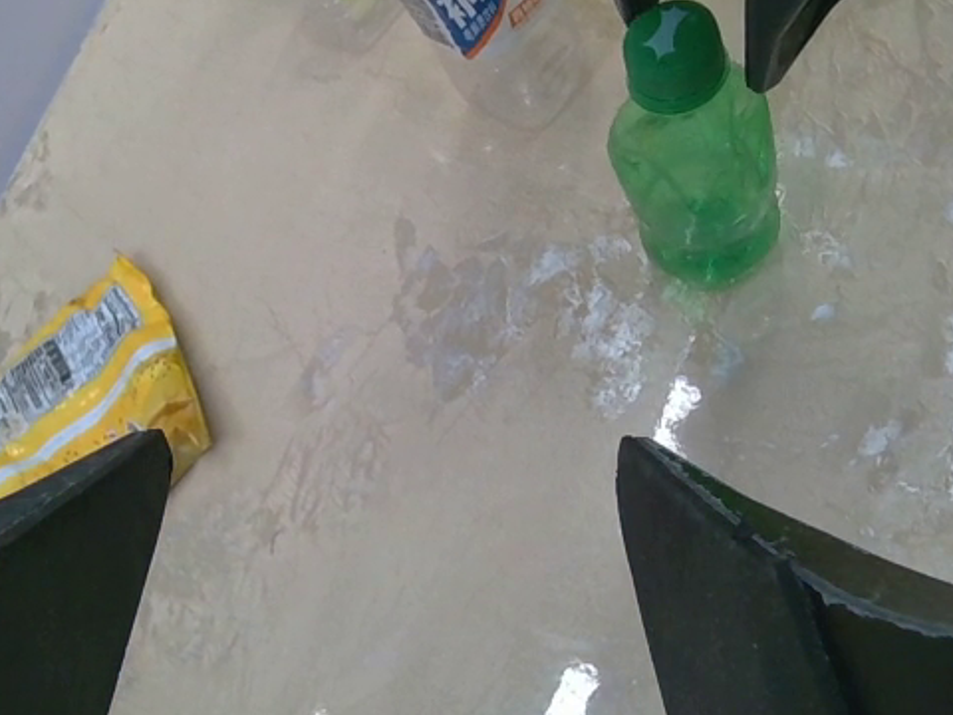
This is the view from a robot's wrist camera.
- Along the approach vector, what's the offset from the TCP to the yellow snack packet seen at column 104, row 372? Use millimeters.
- Around 223 millimeters to go.
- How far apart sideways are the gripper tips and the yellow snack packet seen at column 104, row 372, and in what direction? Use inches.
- Just about 7.8 inches to the left.
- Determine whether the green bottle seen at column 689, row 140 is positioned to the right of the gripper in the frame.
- Yep
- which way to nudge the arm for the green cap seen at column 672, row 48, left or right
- I'm going with right.
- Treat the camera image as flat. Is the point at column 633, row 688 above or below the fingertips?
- In the camera image, the point at column 633, row 688 is below the fingertips.
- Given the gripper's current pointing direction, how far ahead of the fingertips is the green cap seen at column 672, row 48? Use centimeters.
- The green cap seen at column 672, row 48: 14.1 centimeters.
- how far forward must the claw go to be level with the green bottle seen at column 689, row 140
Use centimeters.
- About 14.4 centimeters along the axis.
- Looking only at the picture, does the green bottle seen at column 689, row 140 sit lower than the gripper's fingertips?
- Nope.
